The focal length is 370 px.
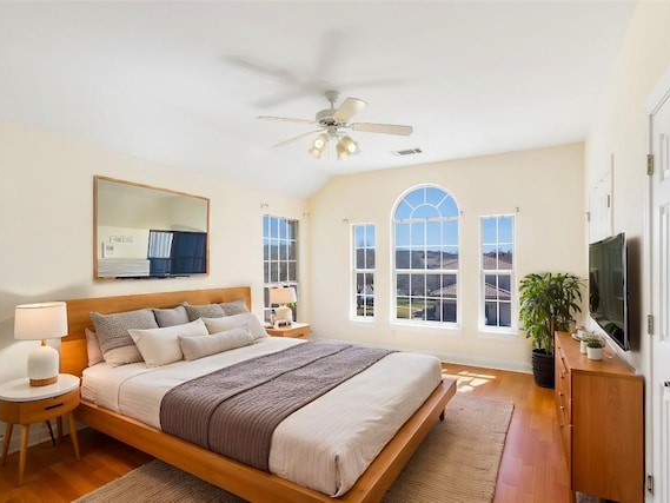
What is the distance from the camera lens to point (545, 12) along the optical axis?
7.01 feet

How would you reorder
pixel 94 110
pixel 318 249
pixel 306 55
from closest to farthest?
pixel 306 55 < pixel 94 110 < pixel 318 249

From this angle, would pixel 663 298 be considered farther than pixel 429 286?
No

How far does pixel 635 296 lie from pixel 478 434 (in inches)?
67.0

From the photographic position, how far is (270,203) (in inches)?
220

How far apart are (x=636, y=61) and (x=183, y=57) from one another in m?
2.86

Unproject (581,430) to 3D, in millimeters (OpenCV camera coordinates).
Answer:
(1454, 1057, 2182)

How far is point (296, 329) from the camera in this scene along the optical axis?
16.2ft

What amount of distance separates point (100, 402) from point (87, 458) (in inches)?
15.8

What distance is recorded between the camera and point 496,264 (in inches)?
200

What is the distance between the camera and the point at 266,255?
5.68 metres

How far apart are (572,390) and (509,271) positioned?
2976mm

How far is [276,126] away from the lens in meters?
3.95

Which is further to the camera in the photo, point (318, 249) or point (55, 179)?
point (318, 249)

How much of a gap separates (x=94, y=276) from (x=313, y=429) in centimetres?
268

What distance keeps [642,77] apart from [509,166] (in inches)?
115

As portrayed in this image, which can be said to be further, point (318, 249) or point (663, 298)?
point (318, 249)

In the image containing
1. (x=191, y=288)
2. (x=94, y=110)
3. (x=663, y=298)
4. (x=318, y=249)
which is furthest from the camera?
(x=318, y=249)

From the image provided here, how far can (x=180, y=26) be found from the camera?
224cm

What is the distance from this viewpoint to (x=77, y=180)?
3.34 meters

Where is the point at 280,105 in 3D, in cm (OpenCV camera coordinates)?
(-49, -133, 337)

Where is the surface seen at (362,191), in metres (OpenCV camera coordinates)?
(0.44, -0.97, 5.98)

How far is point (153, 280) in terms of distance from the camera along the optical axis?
399 centimetres
